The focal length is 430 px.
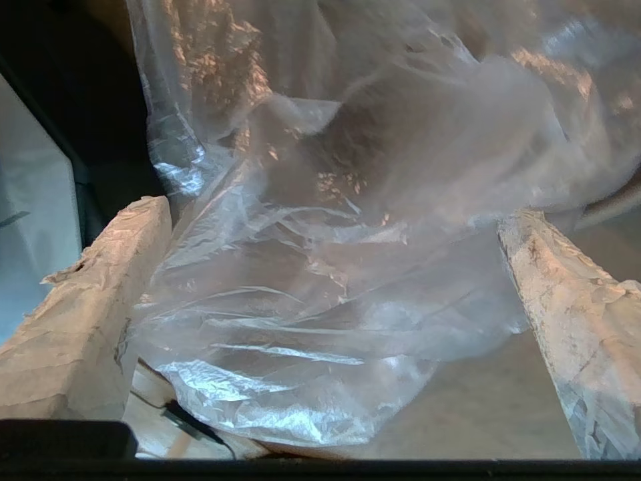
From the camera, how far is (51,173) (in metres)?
0.37

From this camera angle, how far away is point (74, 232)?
0.42 metres

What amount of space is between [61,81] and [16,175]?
9.5 cm

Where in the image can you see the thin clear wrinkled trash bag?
(339, 220)

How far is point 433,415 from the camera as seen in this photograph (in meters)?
0.78

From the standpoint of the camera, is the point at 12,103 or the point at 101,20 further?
the point at 101,20

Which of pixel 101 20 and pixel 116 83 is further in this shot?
pixel 101 20

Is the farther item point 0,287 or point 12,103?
point 0,287

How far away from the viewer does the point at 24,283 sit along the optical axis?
469 mm

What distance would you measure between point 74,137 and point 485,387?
0.68m

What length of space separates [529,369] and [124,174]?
2.057 ft

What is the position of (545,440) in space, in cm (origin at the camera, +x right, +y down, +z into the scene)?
(37.9, 33.8, 74.2)

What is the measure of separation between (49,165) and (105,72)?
0.12 metres

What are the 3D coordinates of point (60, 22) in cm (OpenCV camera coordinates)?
(-23.2, -19.4, 37.2)

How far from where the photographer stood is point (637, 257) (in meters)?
0.52

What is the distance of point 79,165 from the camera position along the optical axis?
0.37m

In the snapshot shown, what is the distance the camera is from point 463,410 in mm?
759

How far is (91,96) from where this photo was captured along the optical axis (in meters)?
0.39
